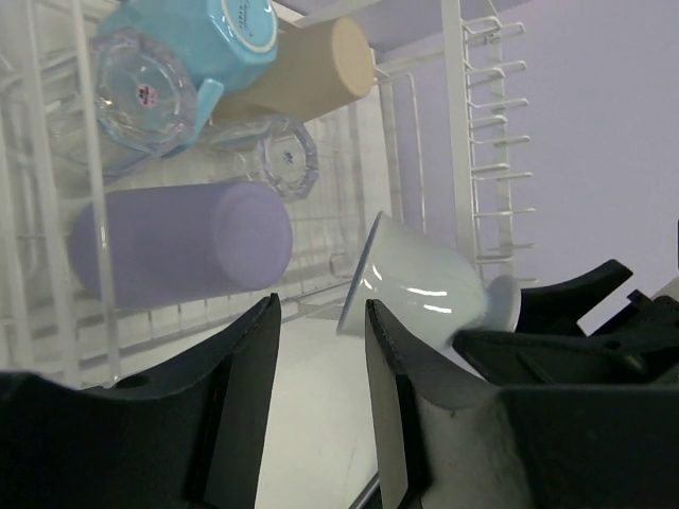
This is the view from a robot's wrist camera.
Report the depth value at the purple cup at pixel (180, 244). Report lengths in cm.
21.5 cm.
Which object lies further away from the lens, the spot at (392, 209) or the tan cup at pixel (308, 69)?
The spot at (392, 209).
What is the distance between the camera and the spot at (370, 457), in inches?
26.0 in.
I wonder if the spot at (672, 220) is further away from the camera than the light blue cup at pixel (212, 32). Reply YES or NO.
YES.
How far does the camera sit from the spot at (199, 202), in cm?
21.3 cm.
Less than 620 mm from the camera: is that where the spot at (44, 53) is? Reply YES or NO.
YES.
